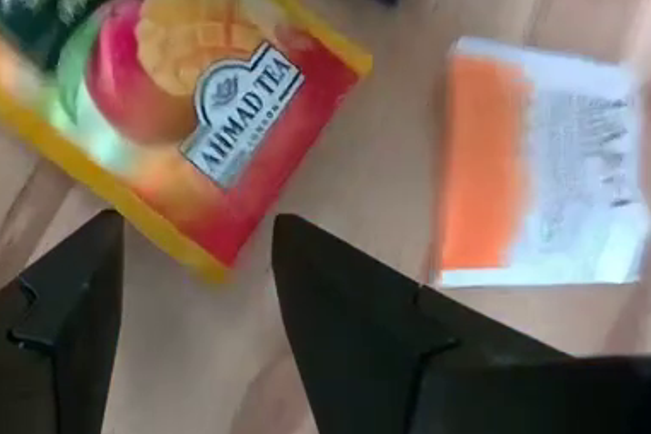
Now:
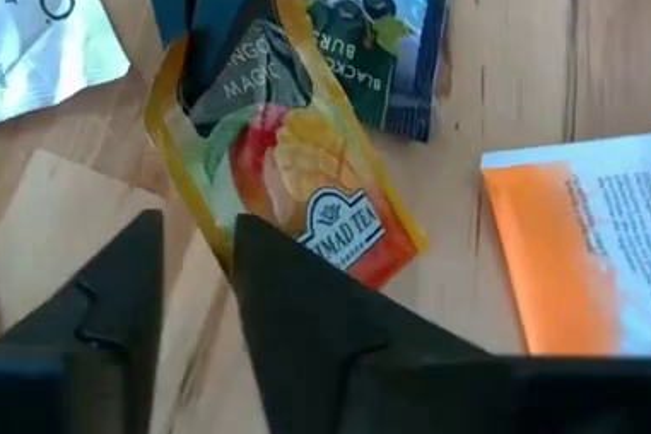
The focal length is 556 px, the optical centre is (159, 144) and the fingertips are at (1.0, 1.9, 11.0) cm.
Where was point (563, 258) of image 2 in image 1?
[499, 153]
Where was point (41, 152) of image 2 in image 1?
out of view
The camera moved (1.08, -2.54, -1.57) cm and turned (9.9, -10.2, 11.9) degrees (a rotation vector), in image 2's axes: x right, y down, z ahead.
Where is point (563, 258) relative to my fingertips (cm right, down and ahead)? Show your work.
In image 1: (499, 153)
Lens distortion: small
Without the rotation = (499, 153) rotated by (-9.9, 10.2, -11.9) degrees = (660, 165)
Parallax in x = 660 - 563 = 97 px
Pixels from centre = 660 - 159 = 501 px
Depth = (focal length · move right - pixels from centre · move ahead) / parallax = (556 · 1.08 - 501 · (-1.57)) / 97 = (600.48 - (-786.57)) / 97 = 1387.05 / 97 = 14.3 cm
Right of the camera = (x - centre x) · depth / focal length = (563 - 159) · 14.3 / 556 = 10.4 cm
Down from the camera = (y - centre y) · depth / focal length = (258 - 144) · 14.3 / 556 = 2.9 cm
From the fingertips = (right, down, depth) - fingertips = (10.4, 2.9, 14.3) - (1.0, 1.9, 11.0) = (9.4, 1.0, 3.3) cm
Would the fingertips close on that exact spot? no
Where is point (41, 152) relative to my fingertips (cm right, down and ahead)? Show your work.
In image 1: out of view, so can't triangulate
Estimated depth ≈ 13.7 cm
Right of the camera = (x - centre x) · depth / focal length = (41 - 159) · 13.7 / 556 = -2.9 cm
Down from the camera = (y - centre y) · depth / focal length = (152 - 144) · 13.7 / 556 = 0.2 cm
From the fingertips = (right, down, depth) - fingertips = (-2.9, 0.2, 13.7) - (1.0, 1.9, 11.0) = (-3.9, -1.7, 2.7) cm
Would the fingertips close on that exact spot? no
